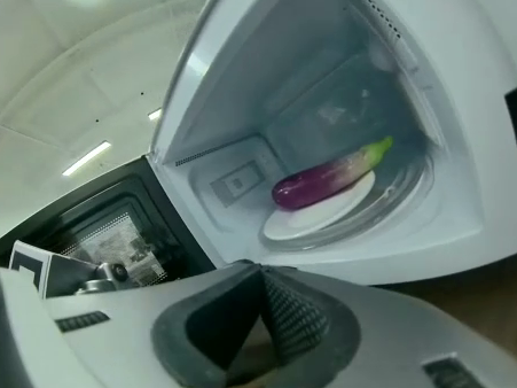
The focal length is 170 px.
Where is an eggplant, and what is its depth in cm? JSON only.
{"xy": [304, 188], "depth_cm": 20.1}
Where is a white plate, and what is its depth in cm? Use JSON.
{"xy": [284, 225], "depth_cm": 20.5}
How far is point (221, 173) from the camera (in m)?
0.32
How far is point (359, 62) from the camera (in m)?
0.23
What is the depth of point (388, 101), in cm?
23.2
